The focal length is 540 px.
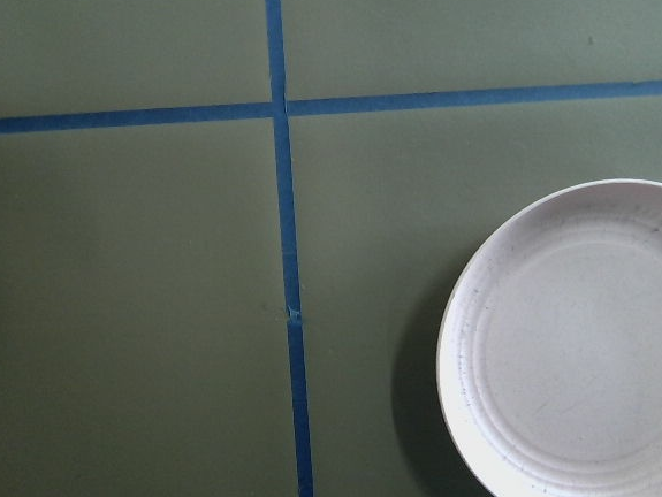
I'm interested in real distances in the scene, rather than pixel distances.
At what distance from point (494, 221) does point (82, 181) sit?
27.2cm

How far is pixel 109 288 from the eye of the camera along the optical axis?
1.140 ft

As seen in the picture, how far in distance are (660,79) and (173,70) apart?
32.1 cm

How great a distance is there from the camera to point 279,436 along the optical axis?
1.169 feet

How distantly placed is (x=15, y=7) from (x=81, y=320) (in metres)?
0.20

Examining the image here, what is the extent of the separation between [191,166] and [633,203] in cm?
28.5

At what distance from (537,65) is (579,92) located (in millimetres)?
34

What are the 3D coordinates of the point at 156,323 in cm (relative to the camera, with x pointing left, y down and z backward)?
(11.5, 5.0, -35.0)

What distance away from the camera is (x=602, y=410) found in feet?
1.18

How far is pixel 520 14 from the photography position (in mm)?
356

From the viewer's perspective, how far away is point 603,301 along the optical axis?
35.8 cm

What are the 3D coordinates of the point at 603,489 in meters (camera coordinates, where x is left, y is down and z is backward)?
(-0.180, 0.159, -0.351)

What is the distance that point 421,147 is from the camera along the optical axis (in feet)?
1.17

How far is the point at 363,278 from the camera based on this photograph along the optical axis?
357 millimetres

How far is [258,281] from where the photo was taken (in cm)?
35.2

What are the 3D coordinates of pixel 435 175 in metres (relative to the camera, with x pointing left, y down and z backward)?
(-0.069, -0.048, -0.357)

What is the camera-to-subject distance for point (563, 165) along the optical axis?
1.187 ft

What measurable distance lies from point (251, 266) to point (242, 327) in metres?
0.04
